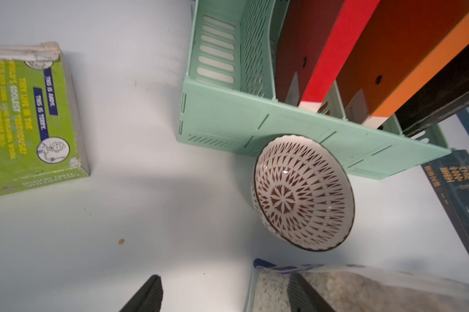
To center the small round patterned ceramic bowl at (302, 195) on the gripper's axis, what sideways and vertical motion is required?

95mm to the right and 41mm down

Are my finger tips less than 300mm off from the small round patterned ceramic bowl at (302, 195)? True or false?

true

